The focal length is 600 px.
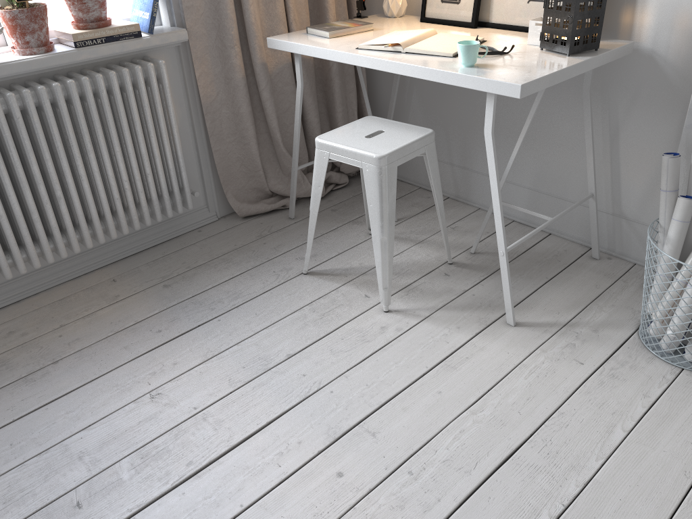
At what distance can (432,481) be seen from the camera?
143 centimetres

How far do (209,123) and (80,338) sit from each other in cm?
99

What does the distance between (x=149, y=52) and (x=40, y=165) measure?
0.58 m

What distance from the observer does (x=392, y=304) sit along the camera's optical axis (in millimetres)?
2067

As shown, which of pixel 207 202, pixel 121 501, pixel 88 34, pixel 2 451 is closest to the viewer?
pixel 121 501

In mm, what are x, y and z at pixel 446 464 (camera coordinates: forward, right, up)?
(1474, 247, -510)

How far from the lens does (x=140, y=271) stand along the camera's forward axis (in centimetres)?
233

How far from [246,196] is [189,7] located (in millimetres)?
817

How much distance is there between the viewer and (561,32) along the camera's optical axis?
1767 mm

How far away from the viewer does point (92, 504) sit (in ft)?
4.67

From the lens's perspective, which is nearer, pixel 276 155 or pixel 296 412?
pixel 296 412

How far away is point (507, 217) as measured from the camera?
8.44ft

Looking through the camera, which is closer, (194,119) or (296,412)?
(296,412)

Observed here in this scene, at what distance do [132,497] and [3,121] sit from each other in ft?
4.01

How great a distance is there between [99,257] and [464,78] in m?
1.57

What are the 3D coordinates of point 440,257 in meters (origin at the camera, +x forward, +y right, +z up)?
(2.32, 0.37, 0.00)

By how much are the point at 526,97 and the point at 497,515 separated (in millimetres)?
1567

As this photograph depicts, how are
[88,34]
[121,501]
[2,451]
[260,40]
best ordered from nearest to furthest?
[121,501], [2,451], [88,34], [260,40]

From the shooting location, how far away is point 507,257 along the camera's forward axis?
1848mm

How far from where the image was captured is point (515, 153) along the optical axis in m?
2.02

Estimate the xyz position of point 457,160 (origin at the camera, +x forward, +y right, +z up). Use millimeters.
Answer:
(2672, 496, 432)

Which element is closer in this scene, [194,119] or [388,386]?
[388,386]

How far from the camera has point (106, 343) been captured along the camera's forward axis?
6.40ft
